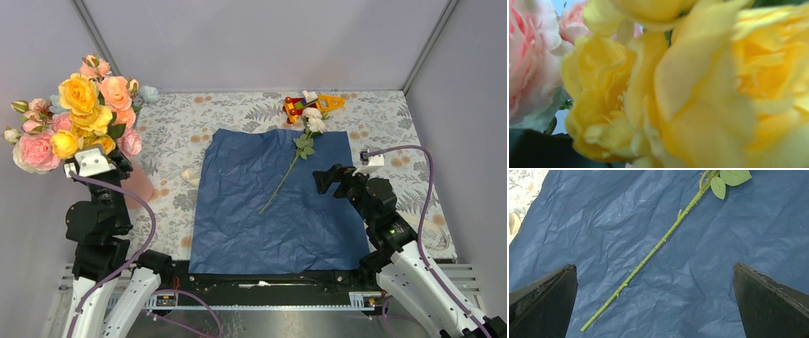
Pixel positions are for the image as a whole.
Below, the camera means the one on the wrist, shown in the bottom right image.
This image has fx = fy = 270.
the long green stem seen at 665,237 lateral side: right
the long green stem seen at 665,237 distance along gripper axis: 16 cm
